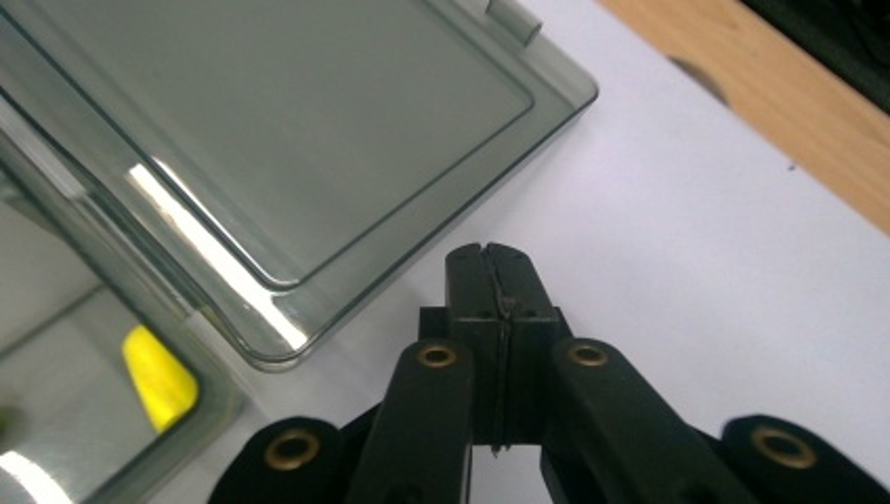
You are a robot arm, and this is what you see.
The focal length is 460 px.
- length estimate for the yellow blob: 2 centimetres
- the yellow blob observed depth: 10 centimetres
